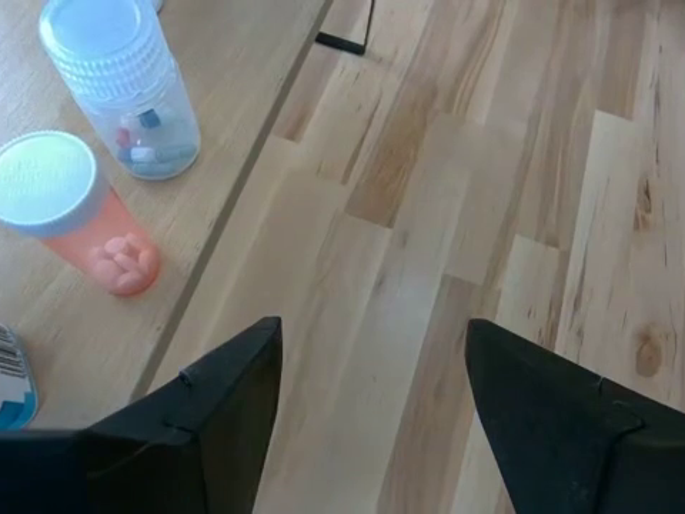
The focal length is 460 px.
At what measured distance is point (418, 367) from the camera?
12.15 inches

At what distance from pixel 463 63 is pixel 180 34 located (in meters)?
0.278

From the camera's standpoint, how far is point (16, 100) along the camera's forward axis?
18.9 centimetres

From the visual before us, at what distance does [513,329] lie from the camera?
0.322 meters

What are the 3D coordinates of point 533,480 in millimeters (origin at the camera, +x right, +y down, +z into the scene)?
(33, 39, 80)

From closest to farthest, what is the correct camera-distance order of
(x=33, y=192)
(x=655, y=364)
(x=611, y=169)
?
(x=33, y=192) → (x=655, y=364) → (x=611, y=169)

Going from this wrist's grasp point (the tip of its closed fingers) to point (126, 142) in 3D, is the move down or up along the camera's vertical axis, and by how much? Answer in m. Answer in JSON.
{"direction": "up", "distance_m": 0.060}

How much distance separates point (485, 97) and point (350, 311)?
22.3cm

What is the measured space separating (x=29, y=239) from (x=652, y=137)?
0.451 meters

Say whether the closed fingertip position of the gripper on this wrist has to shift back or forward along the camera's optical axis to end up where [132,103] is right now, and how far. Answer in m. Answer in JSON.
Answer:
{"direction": "forward", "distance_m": 0.033}

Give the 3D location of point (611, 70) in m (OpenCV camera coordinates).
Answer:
(0.244, -0.169, 0.417)

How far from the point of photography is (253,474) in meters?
0.082

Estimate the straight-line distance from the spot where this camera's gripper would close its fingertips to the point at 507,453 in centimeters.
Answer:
3.5

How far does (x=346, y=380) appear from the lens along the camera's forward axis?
11.89 inches

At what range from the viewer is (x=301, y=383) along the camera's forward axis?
299mm

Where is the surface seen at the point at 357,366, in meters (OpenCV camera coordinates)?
(0.010, 0.072, 0.306)

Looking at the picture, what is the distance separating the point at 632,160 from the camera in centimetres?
38.2

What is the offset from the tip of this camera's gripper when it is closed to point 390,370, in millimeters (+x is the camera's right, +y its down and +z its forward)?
(22, 55, 197)

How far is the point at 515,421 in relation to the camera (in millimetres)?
85

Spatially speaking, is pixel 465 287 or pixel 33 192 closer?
pixel 33 192

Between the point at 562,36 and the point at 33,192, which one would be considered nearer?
the point at 33,192

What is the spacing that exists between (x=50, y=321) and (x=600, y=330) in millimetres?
332

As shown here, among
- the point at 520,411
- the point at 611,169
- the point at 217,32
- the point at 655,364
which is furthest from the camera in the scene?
the point at 611,169

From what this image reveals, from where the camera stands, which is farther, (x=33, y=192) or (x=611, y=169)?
(x=611, y=169)

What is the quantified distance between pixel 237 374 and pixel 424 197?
30.0 centimetres

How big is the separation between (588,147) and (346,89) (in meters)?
0.208

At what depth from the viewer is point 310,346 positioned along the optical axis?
309 mm
